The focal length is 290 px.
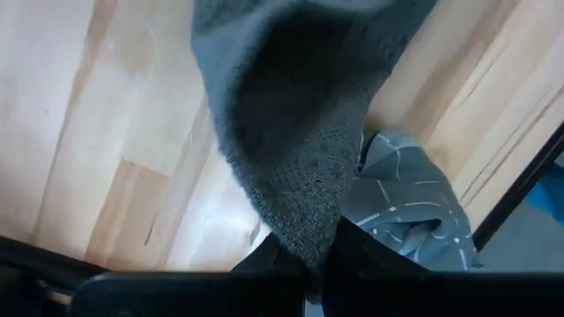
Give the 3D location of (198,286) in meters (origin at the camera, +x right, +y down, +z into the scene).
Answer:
(-0.010, 0.015, 0.034)

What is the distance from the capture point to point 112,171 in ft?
0.76

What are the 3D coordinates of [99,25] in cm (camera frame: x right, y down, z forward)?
(-12.9, -9.4, 19.6)

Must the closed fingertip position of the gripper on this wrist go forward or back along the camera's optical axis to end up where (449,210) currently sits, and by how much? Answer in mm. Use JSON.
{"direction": "forward", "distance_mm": 58}

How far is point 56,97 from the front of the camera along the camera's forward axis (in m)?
0.21

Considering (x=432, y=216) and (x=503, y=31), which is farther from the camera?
(x=503, y=31)

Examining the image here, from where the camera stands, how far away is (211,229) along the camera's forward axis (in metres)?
0.26

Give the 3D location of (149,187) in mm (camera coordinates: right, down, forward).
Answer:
(-113, 22, 238)

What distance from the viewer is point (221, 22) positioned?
0.20 m

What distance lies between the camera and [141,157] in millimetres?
229

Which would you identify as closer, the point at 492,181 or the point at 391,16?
the point at 391,16

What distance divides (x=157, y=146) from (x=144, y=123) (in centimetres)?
2.0

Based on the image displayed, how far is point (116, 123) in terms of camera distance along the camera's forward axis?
219mm

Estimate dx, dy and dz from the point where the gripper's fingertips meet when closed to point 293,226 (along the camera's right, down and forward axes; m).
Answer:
(-0.008, -0.001, -0.032)

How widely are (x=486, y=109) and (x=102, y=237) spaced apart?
1.146 feet

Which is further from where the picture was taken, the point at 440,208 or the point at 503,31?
the point at 503,31

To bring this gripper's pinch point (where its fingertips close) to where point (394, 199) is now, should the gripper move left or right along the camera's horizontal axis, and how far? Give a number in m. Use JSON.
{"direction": "right", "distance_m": 0.054}

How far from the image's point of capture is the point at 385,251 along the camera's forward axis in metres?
0.07

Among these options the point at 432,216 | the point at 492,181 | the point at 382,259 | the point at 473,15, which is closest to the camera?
the point at 382,259

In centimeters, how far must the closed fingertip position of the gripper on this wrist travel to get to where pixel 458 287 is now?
7.6

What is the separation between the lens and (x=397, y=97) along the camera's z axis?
0.749 feet

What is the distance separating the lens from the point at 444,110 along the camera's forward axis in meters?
0.23

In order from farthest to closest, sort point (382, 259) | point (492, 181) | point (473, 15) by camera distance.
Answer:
point (492, 181), point (473, 15), point (382, 259)

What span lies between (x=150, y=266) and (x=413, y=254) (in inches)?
8.93

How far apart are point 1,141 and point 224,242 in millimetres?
191

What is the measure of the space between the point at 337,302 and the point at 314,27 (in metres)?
0.16

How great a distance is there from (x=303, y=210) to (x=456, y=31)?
212 mm
